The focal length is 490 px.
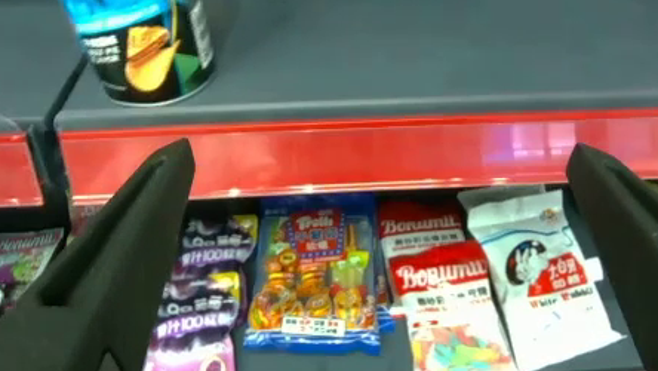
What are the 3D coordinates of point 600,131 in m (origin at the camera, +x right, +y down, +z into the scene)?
(0.146, -0.029, 0.254)

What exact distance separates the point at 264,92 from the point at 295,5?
10.7 cm

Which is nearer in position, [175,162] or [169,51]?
[175,162]

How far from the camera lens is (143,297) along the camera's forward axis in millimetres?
97

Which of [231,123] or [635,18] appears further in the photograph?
[635,18]

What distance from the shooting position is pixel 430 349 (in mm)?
566

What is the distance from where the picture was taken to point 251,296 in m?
0.623

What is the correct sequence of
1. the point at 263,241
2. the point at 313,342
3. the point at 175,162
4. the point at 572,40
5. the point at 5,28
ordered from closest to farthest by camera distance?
the point at 175,162 < the point at 572,40 < the point at 5,28 < the point at 313,342 < the point at 263,241

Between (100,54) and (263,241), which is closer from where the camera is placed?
(100,54)

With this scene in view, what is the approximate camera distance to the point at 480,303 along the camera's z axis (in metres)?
0.581

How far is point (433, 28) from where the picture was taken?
0.311 metres

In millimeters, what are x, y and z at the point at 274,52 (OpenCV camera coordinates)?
(-33, -80, 295)

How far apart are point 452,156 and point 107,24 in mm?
183

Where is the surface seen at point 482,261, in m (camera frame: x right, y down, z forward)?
(0.193, 0.096, 0.604)

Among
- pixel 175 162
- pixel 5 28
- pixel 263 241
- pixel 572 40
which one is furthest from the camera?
pixel 263 241

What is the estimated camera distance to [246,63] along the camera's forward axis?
0.943 feet

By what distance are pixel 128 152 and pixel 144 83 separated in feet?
0.119

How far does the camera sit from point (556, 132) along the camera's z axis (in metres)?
0.254

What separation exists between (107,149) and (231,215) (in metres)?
0.446

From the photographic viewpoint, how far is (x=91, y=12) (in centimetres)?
22.8

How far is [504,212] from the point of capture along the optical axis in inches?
25.21

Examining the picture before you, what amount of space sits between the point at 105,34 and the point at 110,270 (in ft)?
0.606

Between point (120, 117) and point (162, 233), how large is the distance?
0.170 meters
